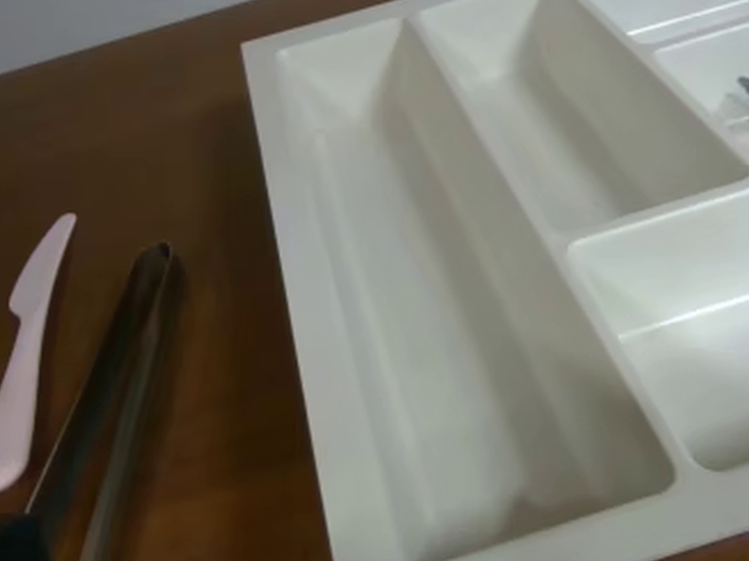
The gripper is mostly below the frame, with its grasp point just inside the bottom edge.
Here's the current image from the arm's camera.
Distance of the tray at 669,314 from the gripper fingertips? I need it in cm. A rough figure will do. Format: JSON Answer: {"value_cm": 21}
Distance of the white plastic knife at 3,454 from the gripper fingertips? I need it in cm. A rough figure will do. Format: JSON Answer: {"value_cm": 26}
